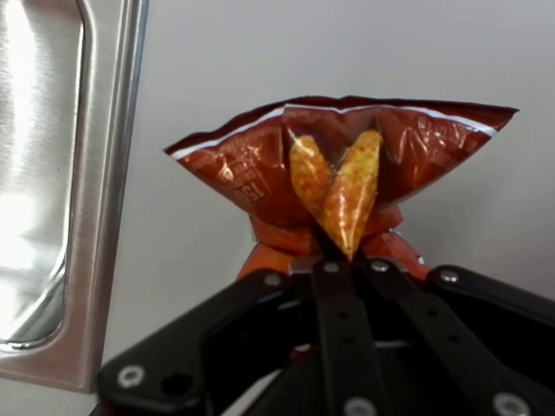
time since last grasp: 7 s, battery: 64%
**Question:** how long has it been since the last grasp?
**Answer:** it's been 7 s since the last grasp.

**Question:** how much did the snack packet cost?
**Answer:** can't tell from the photo

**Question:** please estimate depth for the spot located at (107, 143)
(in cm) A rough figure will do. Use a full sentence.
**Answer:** From the lens, the spot located at (107, 143) is about 28 cm away.

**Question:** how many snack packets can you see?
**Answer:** just one

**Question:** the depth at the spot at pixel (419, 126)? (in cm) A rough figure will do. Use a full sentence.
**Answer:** The spot at pixel (419, 126) is at a depth of 14 cm.

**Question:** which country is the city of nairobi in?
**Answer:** nairobi is in kenya.

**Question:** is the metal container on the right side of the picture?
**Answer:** no, the metal container is on the left side.

